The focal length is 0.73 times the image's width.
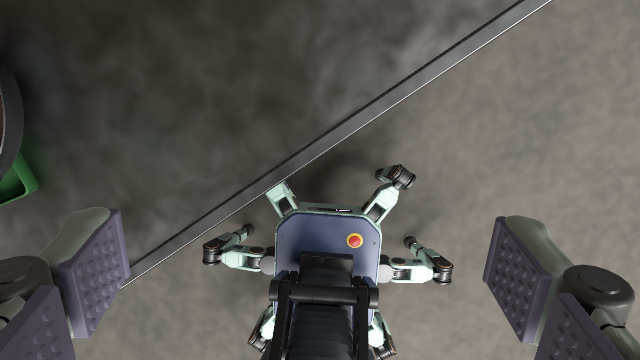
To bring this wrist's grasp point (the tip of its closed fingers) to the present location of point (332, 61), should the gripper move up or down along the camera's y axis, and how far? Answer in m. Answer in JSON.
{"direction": "up", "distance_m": 0.181}

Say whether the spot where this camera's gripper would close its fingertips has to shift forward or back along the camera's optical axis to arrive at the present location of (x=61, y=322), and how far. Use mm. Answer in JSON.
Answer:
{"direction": "back", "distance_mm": 36}

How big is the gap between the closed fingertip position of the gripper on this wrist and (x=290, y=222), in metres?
1.233

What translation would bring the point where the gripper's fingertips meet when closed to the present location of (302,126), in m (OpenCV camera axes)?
(-0.022, -0.095, 0.530)

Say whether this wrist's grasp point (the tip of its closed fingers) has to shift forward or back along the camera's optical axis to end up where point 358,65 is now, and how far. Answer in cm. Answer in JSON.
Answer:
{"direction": "forward", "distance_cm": 50.2}

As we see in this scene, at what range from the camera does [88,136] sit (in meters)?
0.689

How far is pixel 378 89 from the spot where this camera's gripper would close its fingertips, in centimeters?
53.7

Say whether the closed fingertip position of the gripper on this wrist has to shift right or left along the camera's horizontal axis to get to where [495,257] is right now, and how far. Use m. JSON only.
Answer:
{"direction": "right", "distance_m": 0.054}

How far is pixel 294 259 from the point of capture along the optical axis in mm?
1398

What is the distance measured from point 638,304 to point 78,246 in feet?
6.731

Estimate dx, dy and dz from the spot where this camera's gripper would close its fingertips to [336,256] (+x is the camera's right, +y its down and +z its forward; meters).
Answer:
(0.051, 0.203, 1.222)

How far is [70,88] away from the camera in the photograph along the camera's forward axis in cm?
67.0

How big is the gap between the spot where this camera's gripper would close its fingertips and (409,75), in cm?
54.1

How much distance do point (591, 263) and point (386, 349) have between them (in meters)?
0.807

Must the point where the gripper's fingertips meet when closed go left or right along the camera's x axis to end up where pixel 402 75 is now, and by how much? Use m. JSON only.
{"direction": "right", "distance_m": 0.116}

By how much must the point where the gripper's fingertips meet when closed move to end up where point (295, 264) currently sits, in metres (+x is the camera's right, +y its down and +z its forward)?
(-0.070, 0.234, 1.264)

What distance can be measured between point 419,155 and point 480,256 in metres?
0.440

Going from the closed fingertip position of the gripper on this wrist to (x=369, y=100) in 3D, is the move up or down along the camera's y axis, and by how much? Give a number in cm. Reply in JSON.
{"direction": "up", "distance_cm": 13.0}

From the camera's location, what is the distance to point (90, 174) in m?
0.706

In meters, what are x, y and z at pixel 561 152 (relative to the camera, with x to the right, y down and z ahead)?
(0.805, -0.092, 1.562)
